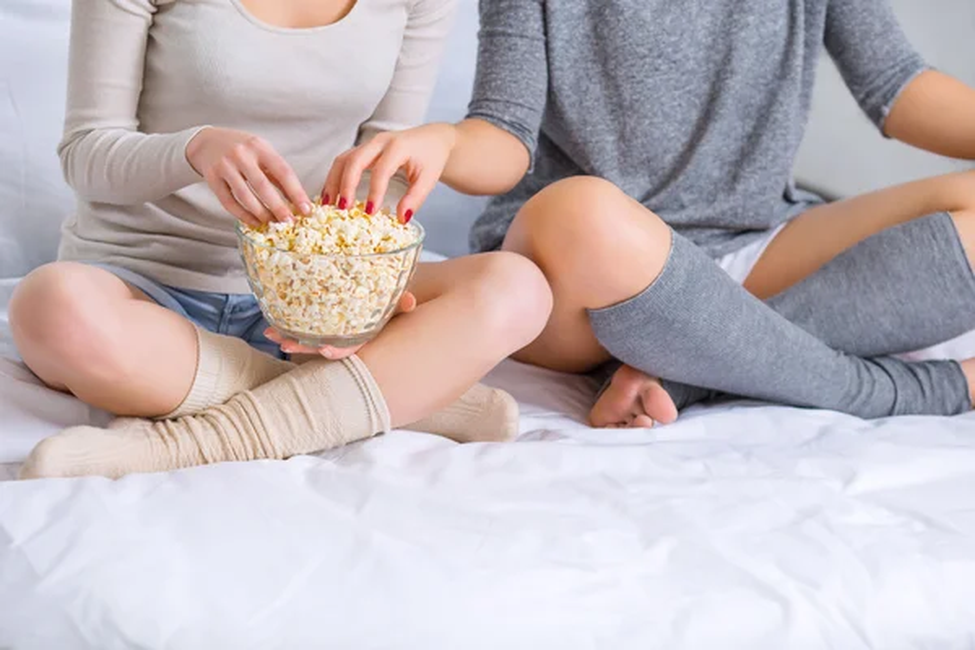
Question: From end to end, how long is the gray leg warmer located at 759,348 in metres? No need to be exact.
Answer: 0.4

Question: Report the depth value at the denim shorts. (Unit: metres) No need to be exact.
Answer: 2.0

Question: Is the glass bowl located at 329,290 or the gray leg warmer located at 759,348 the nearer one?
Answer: glass bowl

